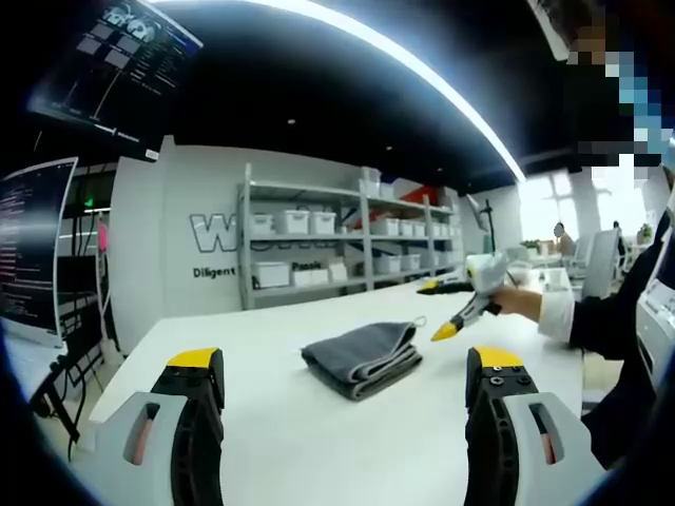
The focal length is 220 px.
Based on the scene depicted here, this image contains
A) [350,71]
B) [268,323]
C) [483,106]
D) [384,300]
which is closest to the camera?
[268,323]

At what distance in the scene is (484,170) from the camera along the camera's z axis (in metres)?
4.097

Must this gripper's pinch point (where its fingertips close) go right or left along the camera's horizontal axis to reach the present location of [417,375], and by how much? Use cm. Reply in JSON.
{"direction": "right", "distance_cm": 14.0}

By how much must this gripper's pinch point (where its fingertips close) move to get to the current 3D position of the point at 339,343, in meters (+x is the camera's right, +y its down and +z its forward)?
(-0.001, 0.132, 0.303)

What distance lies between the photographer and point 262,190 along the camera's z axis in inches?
89.64

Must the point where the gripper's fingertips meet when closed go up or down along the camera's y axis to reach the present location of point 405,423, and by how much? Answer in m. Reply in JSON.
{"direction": "down", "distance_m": 0.172}

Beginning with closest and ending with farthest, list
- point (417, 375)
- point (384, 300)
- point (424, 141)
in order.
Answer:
1. point (417, 375)
2. point (384, 300)
3. point (424, 141)

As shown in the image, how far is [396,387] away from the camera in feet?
1.040

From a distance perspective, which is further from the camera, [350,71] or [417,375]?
[350,71]

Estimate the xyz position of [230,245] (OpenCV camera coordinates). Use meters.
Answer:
(-1.332, -0.092, 2.476)

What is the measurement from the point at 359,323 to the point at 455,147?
378.4cm

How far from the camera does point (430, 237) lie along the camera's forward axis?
11.719ft

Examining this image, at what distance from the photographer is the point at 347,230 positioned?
10.010 ft

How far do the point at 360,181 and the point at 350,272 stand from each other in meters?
1.349

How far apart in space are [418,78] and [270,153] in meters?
2.186

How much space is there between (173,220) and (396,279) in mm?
3470

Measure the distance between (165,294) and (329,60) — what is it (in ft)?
9.792

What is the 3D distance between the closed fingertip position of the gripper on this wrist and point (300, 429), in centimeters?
21.3

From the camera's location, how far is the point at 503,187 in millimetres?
4746

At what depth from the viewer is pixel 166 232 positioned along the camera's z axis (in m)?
1.988

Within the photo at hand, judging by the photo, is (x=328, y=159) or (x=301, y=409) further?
(x=328, y=159)

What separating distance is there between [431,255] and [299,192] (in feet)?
7.978

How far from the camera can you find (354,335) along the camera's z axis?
46.6 centimetres

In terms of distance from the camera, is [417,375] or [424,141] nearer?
[417,375]

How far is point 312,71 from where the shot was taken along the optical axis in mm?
1637

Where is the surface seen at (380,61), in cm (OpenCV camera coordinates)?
(38.4, -186.5, 156.8)

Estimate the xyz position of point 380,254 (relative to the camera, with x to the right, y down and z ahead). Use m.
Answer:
(0.674, 0.031, 3.812)
